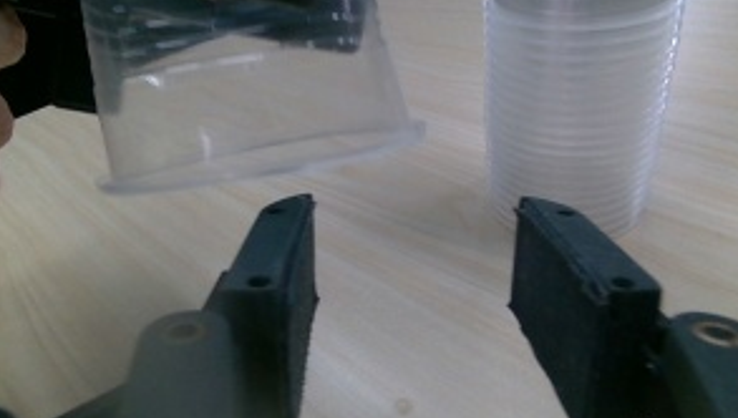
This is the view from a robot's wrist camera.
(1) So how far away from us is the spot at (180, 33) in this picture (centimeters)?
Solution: approximately 9.6 cm
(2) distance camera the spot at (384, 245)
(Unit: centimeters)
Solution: approximately 24.5 cm
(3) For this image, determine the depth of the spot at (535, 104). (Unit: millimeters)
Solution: approximately 206 mm
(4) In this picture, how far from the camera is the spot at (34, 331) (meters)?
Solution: approximately 0.230 m
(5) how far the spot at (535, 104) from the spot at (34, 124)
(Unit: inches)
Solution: approximately 15.0 in
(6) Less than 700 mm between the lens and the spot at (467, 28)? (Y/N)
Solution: Y
